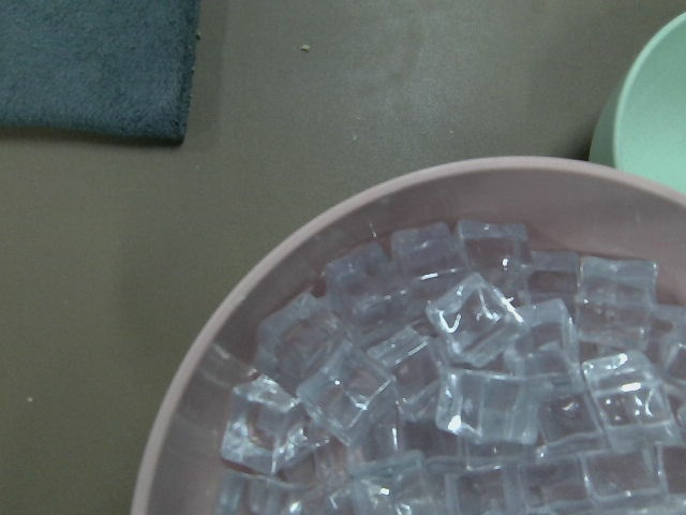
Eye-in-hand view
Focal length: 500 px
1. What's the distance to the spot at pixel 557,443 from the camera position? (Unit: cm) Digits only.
15.7
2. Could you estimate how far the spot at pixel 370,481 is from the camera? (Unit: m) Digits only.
0.159
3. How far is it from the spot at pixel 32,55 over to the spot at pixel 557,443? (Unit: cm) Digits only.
26.1
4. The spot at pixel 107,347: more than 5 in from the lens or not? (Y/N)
Y.
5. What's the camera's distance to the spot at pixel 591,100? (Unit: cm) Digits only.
24.5
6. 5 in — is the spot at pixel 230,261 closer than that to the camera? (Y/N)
N.
